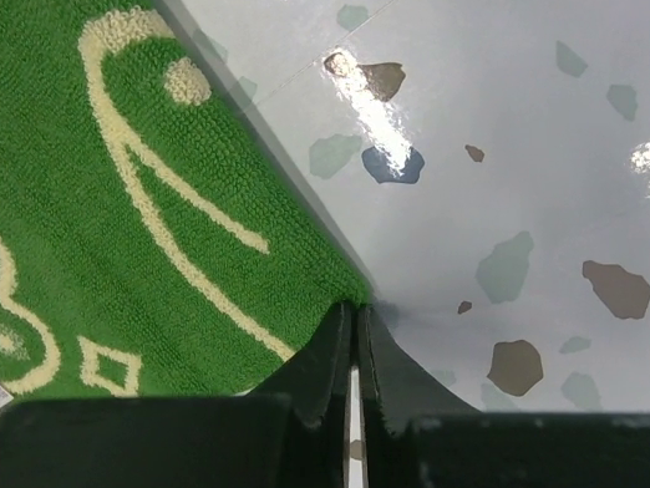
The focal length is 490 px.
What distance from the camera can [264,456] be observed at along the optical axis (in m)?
0.03

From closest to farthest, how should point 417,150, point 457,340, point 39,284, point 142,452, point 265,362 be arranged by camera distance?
1. point 142,452
2. point 417,150
3. point 457,340
4. point 265,362
5. point 39,284

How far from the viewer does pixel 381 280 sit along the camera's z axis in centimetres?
14.2

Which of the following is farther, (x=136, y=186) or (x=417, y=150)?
(x=136, y=186)

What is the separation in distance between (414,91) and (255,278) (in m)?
0.07

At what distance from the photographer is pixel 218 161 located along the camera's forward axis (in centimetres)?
13.5

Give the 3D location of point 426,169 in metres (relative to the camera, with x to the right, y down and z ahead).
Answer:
(0.025, -0.019, 0.122)

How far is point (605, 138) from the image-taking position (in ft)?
0.34

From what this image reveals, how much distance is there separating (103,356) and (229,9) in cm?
13.9

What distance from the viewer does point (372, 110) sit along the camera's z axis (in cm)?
12.0

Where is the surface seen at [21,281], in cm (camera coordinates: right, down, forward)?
(-11.3, 1.4, 19.0)

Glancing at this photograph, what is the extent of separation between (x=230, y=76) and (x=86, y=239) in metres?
0.08

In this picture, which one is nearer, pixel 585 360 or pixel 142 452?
pixel 142 452

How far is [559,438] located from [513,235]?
0.321ft

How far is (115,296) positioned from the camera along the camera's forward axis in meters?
0.17

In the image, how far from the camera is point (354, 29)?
11.3 cm

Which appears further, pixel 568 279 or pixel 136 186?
pixel 136 186

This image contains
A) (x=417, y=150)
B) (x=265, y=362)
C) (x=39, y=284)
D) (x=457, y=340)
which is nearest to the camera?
(x=417, y=150)

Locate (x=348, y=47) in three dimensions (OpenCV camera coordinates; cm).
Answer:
(0.5, -4.6, 11.5)

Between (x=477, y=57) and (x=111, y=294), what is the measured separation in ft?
0.46

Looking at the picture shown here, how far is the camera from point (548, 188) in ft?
0.37

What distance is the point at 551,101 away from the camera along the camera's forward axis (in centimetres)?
10.4

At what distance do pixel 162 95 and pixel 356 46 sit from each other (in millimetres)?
53
